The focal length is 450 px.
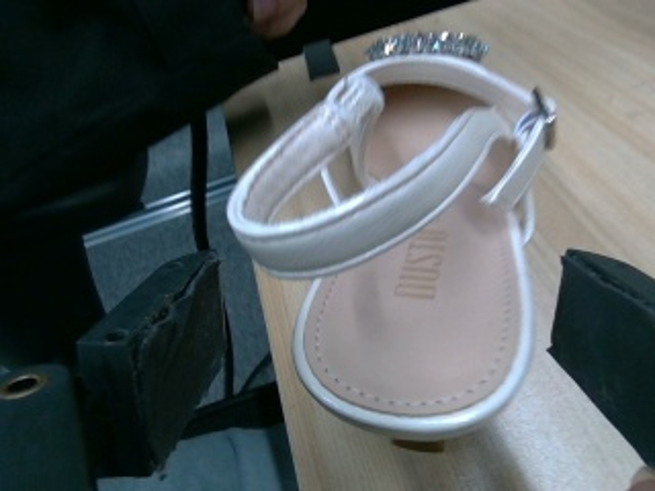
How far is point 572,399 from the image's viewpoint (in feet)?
0.44

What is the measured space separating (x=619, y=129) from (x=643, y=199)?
47 mm

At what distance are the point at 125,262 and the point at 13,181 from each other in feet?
3.23

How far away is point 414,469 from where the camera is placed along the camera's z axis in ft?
0.43

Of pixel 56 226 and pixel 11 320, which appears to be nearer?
pixel 56 226

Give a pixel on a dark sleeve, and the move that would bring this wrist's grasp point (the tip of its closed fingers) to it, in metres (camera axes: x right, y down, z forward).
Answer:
[50,113], offset (-0.128, -0.063, 0.075)

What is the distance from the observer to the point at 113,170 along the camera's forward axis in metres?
0.21

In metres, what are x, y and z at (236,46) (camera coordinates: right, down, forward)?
(-0.039, -0.087, 0.195)

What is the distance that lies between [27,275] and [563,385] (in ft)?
0.84

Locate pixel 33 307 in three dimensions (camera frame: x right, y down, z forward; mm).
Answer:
(-163, 35, 254)

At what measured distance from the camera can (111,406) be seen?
0.211 feet

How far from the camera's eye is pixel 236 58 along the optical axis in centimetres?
19.7

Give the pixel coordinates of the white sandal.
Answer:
(420, 307)

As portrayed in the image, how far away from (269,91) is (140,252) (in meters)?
0.93

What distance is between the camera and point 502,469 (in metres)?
0.13

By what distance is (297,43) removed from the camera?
332 millimetres

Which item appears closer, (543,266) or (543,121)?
(543,121)

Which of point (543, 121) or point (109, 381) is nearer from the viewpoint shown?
point (109, 381)

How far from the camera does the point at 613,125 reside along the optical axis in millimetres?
208
